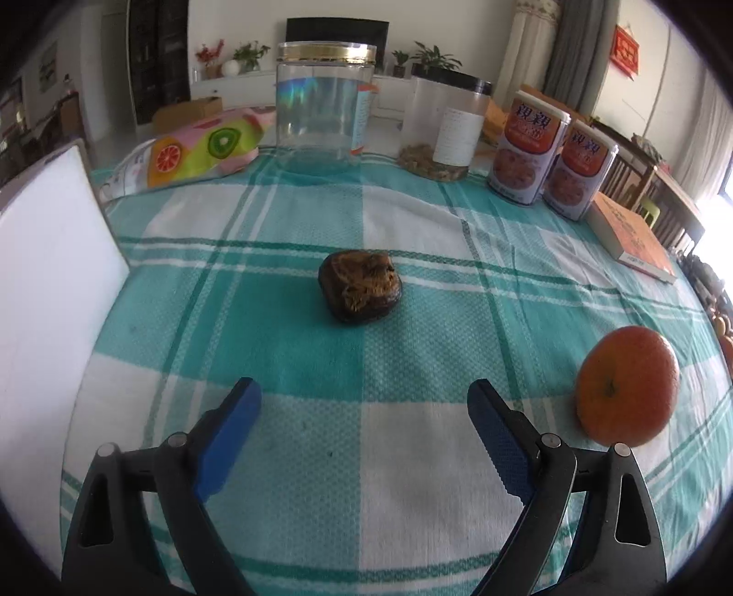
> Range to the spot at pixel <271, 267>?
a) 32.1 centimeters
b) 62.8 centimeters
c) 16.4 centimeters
c
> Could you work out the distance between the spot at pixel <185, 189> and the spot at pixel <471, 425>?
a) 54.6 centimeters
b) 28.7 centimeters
b
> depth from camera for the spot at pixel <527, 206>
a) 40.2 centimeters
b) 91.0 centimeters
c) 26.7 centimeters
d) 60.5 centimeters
c
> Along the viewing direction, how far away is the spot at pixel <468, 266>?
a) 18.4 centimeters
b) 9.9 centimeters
a
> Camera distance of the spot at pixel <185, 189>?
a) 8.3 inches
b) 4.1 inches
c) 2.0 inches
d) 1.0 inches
a
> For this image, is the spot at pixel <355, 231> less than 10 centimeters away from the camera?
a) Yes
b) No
b
